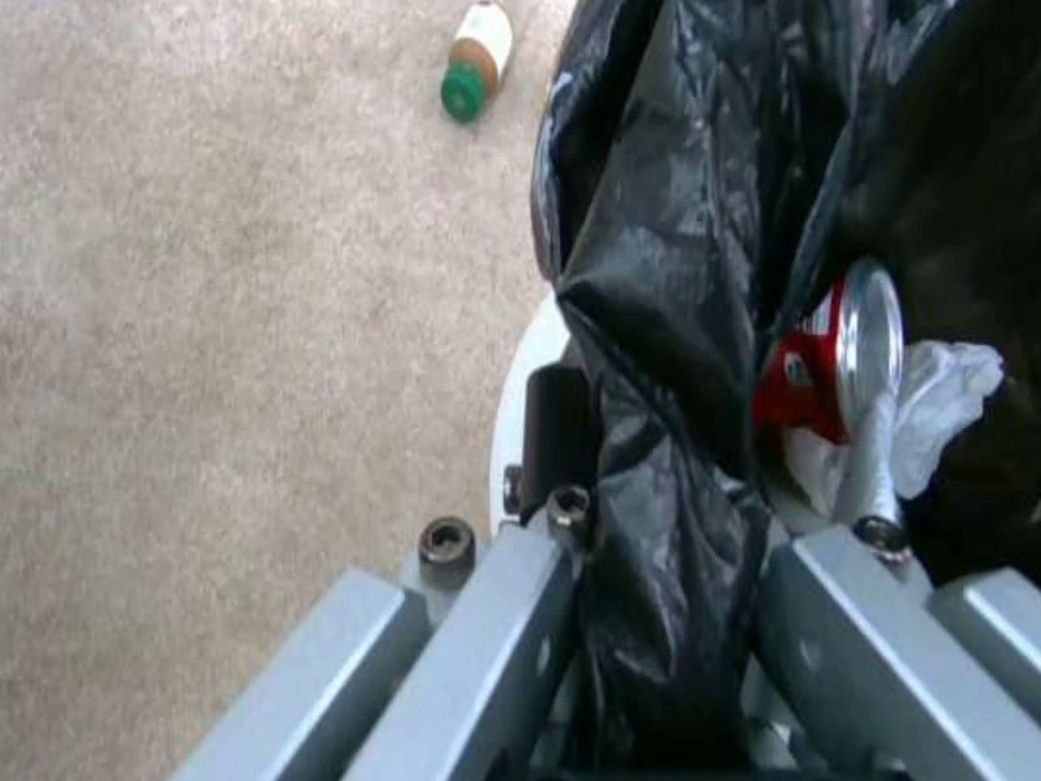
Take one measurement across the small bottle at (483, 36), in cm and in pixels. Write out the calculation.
Actual span ≈ 5.5 cm
Edge pixels: (459, 26), (513, 48)
Span in pixels = √((513 - 459)² + (48 - 26)²) = 58 px
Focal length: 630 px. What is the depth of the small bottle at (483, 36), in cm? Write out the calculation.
Depth = focal length × actual span / span in pixels = 630 × 5.5 / 58 = 59.7 cm
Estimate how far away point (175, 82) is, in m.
0.54
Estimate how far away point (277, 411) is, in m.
0.46
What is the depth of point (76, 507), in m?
0.40
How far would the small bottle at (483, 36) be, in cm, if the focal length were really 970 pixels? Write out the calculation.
Depth = focal length × actual span / span in pixels = 970 × 5.5 / 58 = 92.0 cm
